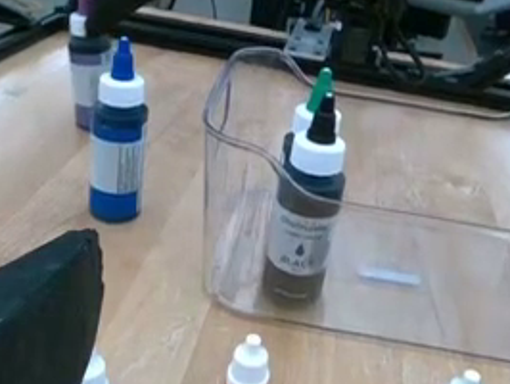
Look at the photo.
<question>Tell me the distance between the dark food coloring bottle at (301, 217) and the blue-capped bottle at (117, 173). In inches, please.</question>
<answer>As the crow flies, the dark food coloring bottle at (301, 217) to the blue-capped bottle at (117, 173) is 5.2 in.</answer>
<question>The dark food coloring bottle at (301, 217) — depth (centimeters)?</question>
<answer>In this image, the depth of the dark food coloring bottle at (301, 217) is roughly 31.7 cm.</answer>
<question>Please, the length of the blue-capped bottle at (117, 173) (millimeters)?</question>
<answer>Judging from the image, the blue-capped bottle at (117, 173) is about 118 mm long.</answer>
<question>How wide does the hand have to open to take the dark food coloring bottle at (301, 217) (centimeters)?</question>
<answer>The real width of the dark food coloring bottle at (301, 217) is roughly 3.1 cm.</answer>
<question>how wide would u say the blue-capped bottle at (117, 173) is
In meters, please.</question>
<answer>The breadth of the blue-capped bottle at (117, 173) is about 0.031 m.</answer>
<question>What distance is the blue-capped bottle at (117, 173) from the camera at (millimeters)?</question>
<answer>The camera is separated from the blue-capped bottle at (117, 173) by 388 mm.</answer>
